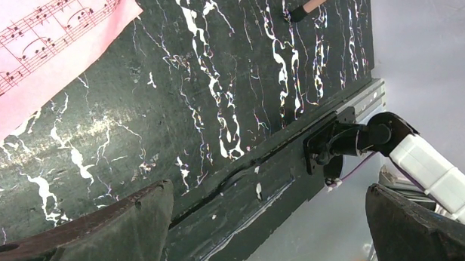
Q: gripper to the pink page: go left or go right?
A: left
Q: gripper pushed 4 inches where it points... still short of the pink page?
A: yes
